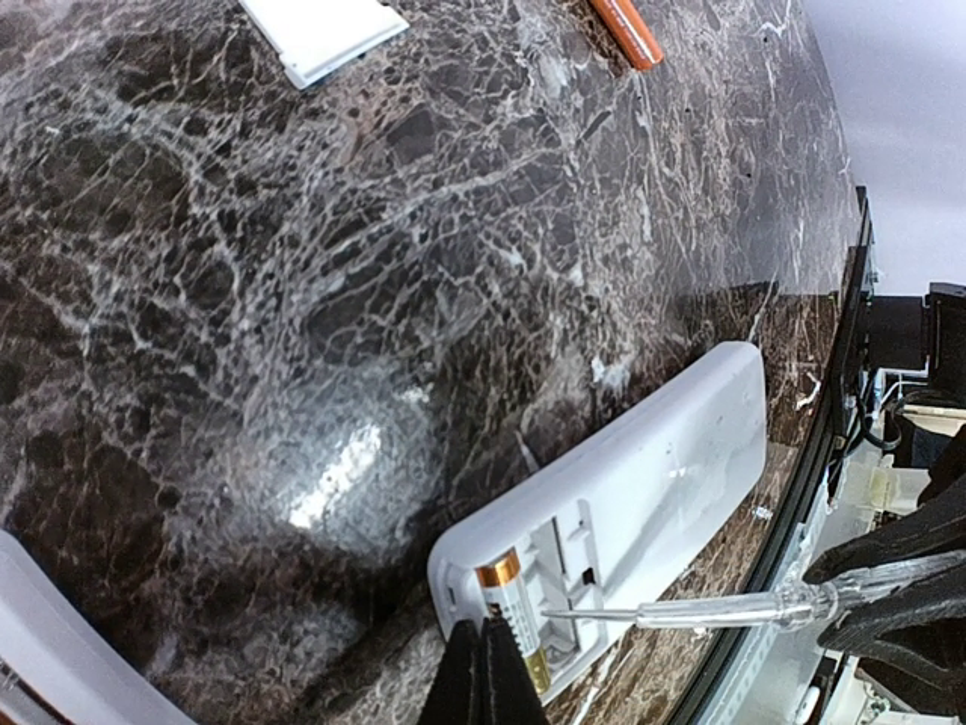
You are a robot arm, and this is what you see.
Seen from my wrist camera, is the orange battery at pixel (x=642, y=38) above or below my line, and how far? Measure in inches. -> Up 4.8 inches
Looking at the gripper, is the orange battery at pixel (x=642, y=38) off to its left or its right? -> Right
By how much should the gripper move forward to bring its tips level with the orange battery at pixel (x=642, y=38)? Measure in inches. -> About 3.6 inches
